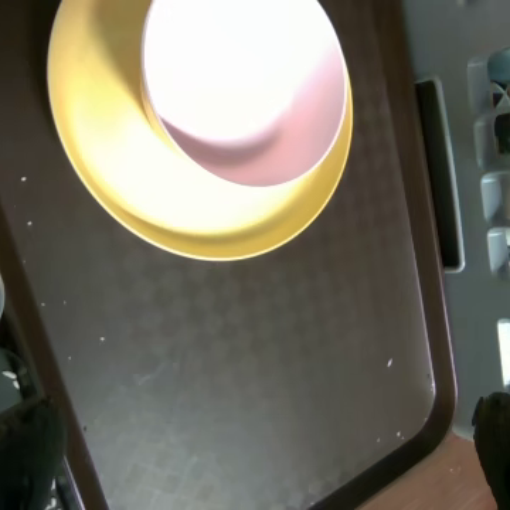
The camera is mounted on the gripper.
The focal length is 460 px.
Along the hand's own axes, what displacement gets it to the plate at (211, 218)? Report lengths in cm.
You'd move 3.4 cm left, 3.2 cm down and 19.4 cm forward.
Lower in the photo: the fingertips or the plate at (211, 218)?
In the photo, the fingertips appear lower than the plate at (211, 218).
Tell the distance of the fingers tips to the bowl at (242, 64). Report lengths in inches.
It measures 9.5 in.
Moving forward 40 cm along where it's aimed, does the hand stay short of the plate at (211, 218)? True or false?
false
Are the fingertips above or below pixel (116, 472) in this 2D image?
In the 2D image, the fingertips are above pixel (116, 472).
